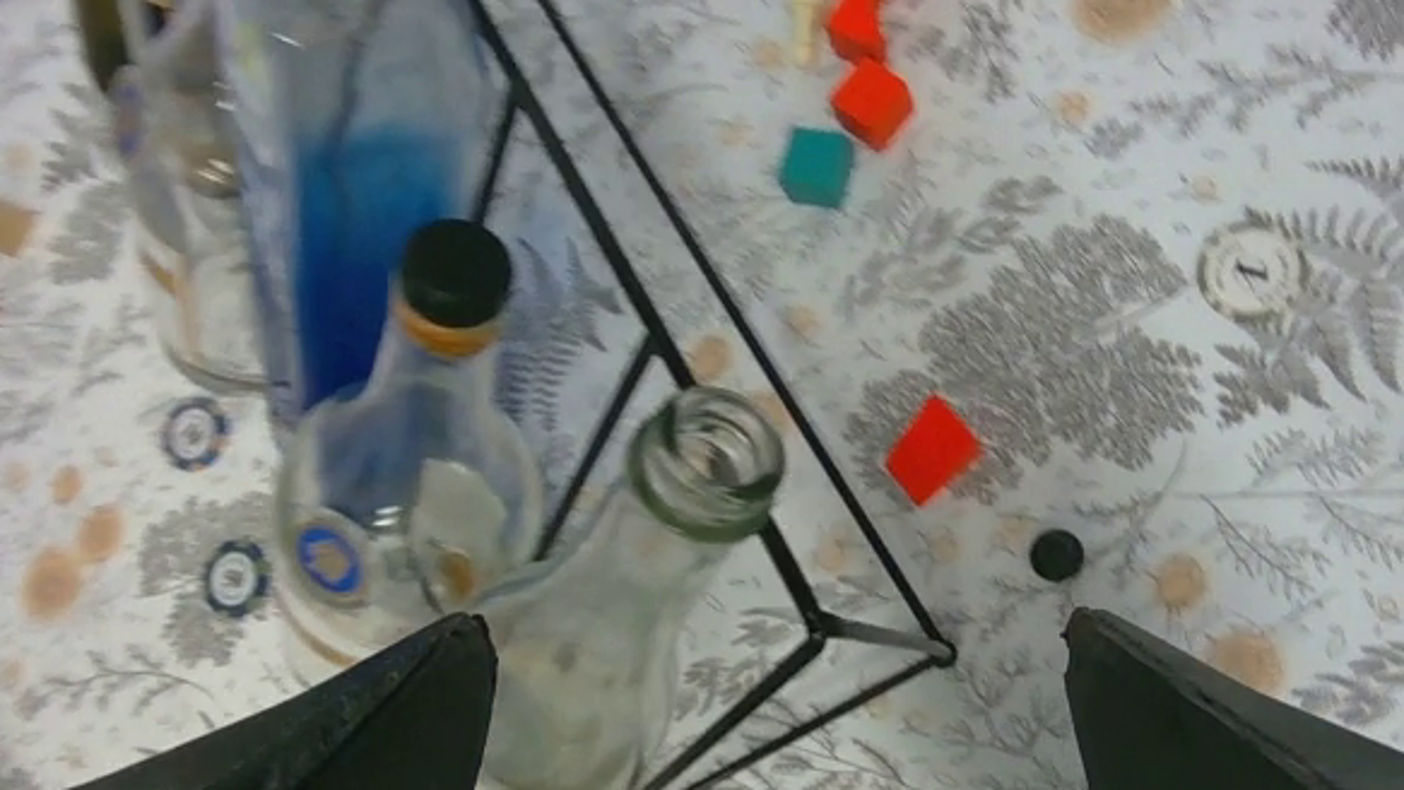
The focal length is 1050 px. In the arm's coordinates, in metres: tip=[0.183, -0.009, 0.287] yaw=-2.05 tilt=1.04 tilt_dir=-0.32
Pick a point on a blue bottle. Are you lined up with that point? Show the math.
Blue bottle: pixel (350, 49)
Where the gripper would land if it went straight down: (976, 650)
Error right in the image: about -0.129 m
Error up in the image: about 0.149 m
Image right, in the arm's axes = (cos(yaw), sin(yaw)) = (cos(-2.05), sin(-2.05)) = (-0.461, -0.887)
Image up, in the arm's axes = (-sin(yaw), cos(yaw)) = (0.887, -0.461)
Move = error right * image right + error up * image up = -0.129 * (-0.461, -0.887) + 0.149 * (0.887, -0.461) = (0.192, 0.046) m
Target = tip + move = (0.183, -0.009) + (0.192, 0.046) = (0.375, 0.037) m
Length of the move = sqrt(0.192^2 + 0.046^2) = 0.197 m
Lined up (within 0.02 m)? 0.197 >= 0.02, so no
